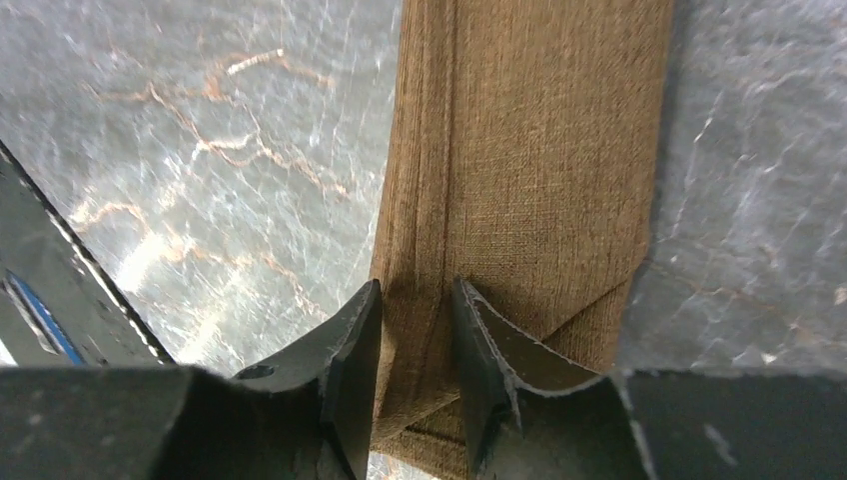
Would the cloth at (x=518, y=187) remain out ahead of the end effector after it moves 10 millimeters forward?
yes
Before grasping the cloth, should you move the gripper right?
yes
